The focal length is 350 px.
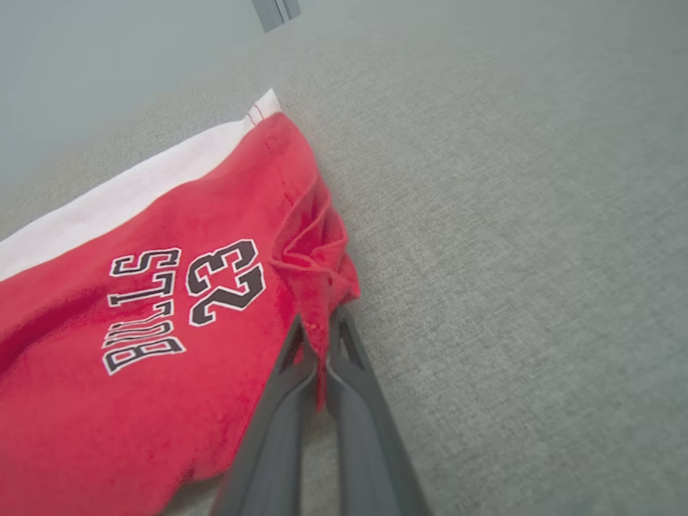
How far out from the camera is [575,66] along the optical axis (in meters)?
0.151

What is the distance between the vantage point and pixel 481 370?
0.302ft

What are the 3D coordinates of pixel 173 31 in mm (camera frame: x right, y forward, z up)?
(-255, 533, 339)

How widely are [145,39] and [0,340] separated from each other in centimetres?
56.8

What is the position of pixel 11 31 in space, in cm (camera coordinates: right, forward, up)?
(-45.1, 45.2, 31.1)

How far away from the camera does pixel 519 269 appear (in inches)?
4.15

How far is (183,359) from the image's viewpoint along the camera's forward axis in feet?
0.340

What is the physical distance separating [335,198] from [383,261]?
0.038 metres

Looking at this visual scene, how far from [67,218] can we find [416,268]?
0.163 m

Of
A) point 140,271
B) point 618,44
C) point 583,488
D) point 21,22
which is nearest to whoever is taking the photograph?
point 583,488

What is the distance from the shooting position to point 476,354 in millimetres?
95

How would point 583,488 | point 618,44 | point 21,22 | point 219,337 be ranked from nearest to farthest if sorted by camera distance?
point 583,488
point 219,337
point 618,44
point 21,22

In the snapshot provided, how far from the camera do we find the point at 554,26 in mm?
173

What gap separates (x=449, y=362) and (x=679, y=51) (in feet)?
0.487

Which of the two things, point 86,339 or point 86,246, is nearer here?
point 86,339

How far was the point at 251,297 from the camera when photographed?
0.375 feet

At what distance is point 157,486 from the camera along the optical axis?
8.4cm

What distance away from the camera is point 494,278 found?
0.106 m

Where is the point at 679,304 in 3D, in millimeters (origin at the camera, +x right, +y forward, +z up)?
(81, 88, -11)

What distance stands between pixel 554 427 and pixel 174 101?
292 millimetres

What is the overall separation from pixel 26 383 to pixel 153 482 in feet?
0.216

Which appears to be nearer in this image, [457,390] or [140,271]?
[457,390]

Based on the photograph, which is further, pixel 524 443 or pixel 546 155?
pixel 546 155
